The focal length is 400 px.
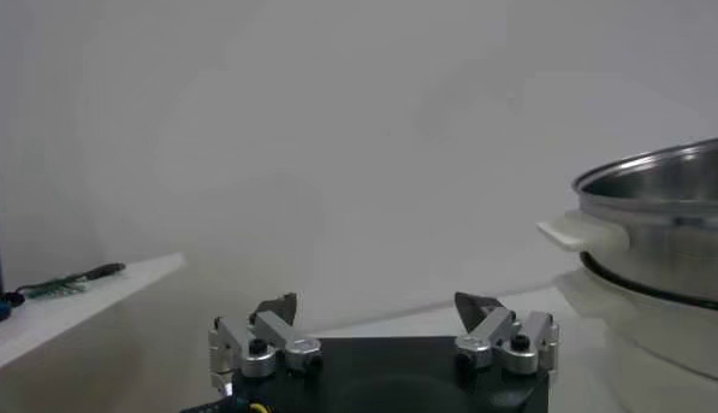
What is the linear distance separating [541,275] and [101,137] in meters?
0.818

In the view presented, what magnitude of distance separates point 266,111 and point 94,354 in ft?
1.970

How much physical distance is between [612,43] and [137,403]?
1078mm

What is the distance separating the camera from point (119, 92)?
694 millimetres

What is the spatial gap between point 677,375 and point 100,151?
85.7 cm

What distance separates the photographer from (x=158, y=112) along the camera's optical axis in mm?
693

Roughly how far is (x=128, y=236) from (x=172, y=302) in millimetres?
149

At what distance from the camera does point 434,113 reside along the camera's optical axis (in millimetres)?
651

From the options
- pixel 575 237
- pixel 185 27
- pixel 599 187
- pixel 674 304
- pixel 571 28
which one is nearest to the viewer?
pixel 674 304

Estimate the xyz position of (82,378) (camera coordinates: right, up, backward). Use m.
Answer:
(-0.564, -0.350, -0.792)

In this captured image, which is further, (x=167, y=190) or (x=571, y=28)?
(x=167, y=190)

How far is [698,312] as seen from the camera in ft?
0.862

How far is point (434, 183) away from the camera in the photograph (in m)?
0.668

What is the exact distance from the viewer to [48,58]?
697 mm

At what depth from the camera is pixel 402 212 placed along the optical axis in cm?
67.9

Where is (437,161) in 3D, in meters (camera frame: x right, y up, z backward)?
(0.130, 0.074, -0.662)

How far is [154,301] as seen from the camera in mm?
748

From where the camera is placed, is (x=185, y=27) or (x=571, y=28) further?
(x=185, y=27)

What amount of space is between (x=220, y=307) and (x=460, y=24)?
25.42 inches

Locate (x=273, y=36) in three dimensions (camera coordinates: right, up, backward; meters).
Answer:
(-0.143, 0.283, -0.656)

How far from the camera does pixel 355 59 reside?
0.650 m

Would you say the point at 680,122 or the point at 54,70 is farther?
the point at 54,70

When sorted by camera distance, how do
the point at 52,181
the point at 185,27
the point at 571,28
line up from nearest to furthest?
the point at 571,28
the point at 185,27
the point at 52,181
